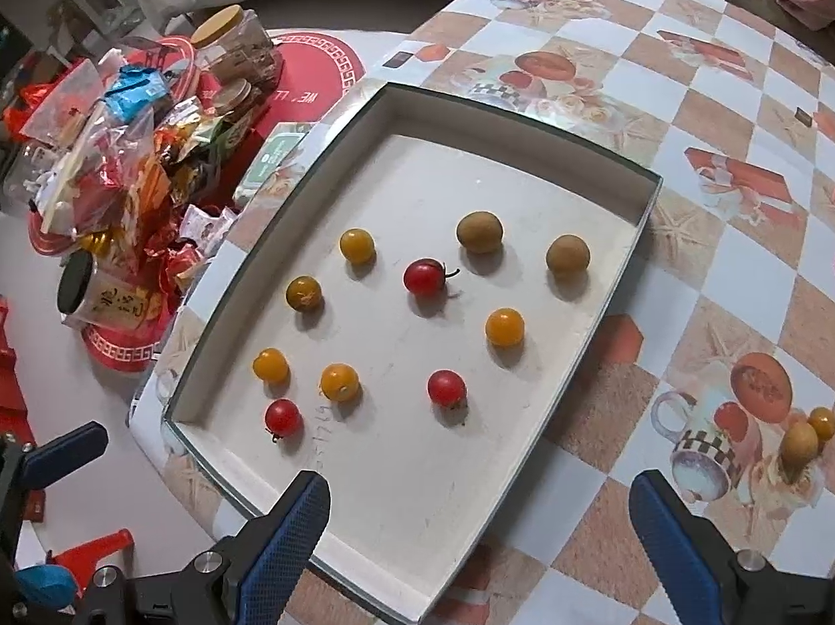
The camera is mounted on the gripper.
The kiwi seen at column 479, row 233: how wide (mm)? 27 mm
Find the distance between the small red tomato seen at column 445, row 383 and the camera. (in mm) 217 mm
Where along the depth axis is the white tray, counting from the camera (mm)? 224 mm
